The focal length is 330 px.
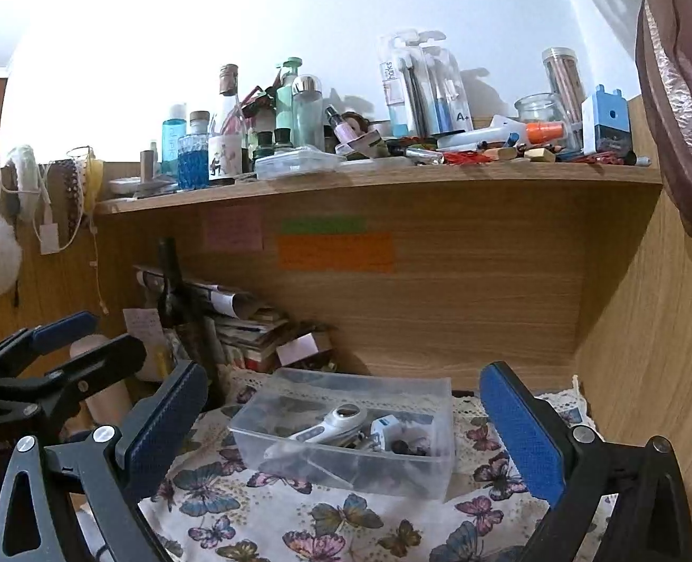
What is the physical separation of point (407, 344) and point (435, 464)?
0.895 feet

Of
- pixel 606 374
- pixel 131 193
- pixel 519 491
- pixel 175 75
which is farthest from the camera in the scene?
pixel 175 75

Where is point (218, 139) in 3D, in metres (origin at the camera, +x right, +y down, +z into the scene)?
(-0.156, -0.172, 0.350)

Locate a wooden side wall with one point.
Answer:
(668, 374)

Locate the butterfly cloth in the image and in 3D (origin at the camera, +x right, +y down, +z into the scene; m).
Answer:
[330, 548], at (-0.015, 0.265, 0.243)

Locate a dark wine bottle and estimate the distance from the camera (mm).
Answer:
[173, 289], 446 mm

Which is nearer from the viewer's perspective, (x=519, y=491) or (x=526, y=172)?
(x=526, y=172)

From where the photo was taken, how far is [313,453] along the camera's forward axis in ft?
1.027

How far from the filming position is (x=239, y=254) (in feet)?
1.965

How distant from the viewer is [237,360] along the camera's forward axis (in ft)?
1.693

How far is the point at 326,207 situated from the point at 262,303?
0.218 meters

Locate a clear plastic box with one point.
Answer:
(298,458)

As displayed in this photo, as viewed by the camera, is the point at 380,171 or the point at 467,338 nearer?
the point at 380,171

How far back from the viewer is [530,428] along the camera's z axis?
2.84 inches

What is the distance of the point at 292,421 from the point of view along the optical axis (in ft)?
1.505

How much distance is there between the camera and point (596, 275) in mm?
366

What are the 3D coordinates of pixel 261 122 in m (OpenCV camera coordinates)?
(-0.135, -0.256, 0.470)

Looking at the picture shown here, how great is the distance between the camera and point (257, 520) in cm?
27.6

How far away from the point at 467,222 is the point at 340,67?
1.100 ft

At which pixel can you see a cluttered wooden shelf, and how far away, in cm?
[377,173], 27.5 cm

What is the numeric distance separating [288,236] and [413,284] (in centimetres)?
22.8

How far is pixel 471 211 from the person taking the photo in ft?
1.499
